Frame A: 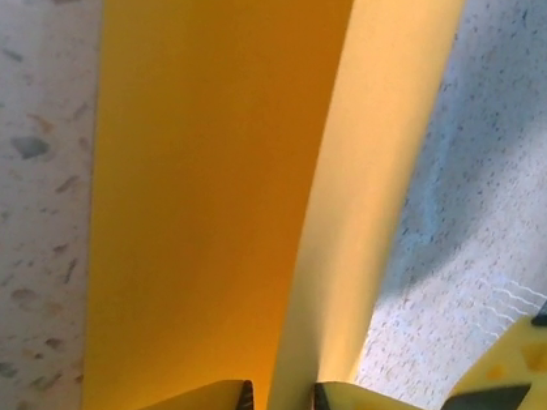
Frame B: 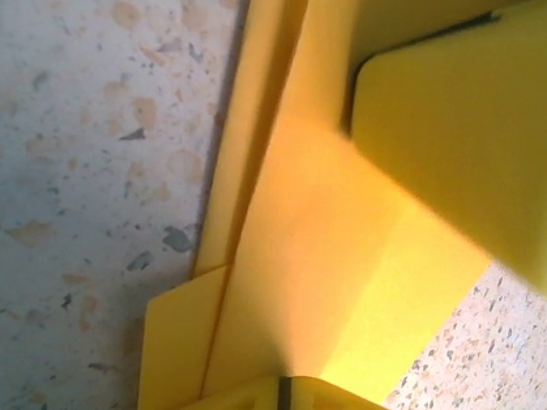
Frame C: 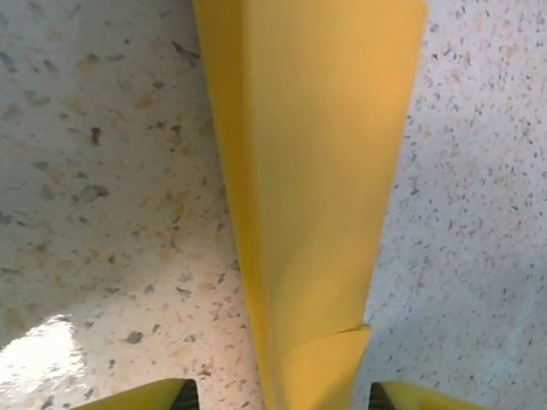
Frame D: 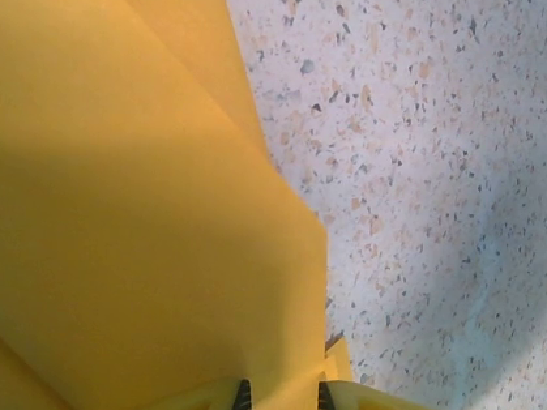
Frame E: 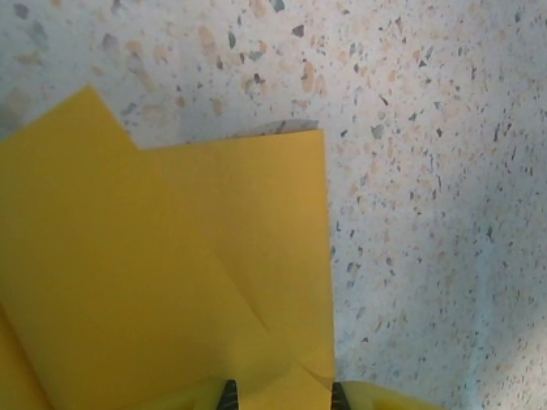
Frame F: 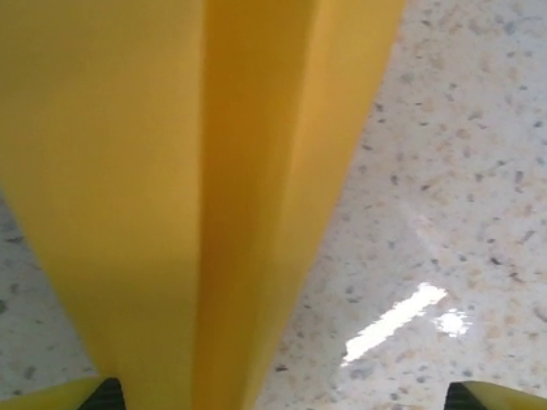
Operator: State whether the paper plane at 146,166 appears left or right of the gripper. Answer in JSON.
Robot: {"answer": "left"}
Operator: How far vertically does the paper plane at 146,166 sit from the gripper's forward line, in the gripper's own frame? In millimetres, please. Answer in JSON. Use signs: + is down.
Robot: {"down_mm": -36}
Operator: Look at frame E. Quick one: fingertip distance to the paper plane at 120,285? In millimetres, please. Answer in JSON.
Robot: {"answer_mm": 39}
